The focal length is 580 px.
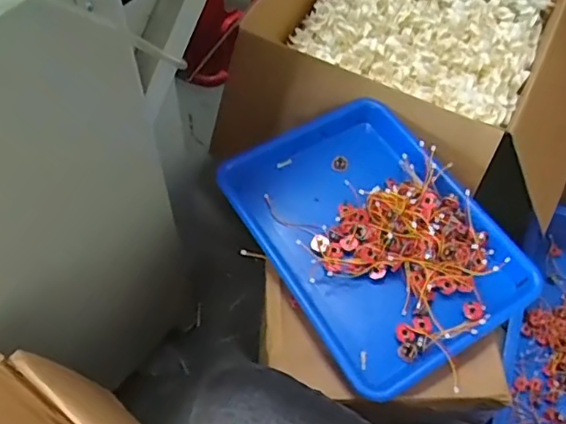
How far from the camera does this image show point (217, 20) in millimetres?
1189

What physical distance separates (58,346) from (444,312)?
1.560 feet

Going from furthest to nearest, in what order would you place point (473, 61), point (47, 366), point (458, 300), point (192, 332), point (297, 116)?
1. point (473, 61)
2. point (192, 332)
3. point (297, 116)
4. point (458, 300)
5. point (47, 366)

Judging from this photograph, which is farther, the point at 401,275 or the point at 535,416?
the point at 535,416

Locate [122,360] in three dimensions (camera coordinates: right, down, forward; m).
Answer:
(-0.241, 0.222, 0.864)

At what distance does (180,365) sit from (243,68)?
473 mm

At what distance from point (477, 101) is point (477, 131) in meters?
0.264

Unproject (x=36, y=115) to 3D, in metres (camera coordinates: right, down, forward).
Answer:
(-0.229, -0.089, 0.534)

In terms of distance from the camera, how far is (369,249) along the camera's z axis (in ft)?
2.125

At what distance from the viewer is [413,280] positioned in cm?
64.4

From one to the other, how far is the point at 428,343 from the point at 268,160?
0.955 feet

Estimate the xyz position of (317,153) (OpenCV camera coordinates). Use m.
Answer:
(0.044, -0.075, 0.746)

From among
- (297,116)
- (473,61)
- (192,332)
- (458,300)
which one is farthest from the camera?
(473,61)

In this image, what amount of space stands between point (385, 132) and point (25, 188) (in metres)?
0.441

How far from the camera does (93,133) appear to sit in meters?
0.567

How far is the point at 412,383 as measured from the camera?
0.581m

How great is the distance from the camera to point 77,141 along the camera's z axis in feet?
1.875

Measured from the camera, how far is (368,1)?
1.082 meters

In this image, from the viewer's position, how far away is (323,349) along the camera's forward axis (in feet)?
1.996

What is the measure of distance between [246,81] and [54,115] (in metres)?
0.359

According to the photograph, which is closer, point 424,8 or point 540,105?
point 540,105

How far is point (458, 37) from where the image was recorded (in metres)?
1.109

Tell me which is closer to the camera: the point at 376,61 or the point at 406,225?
the point at 406,225
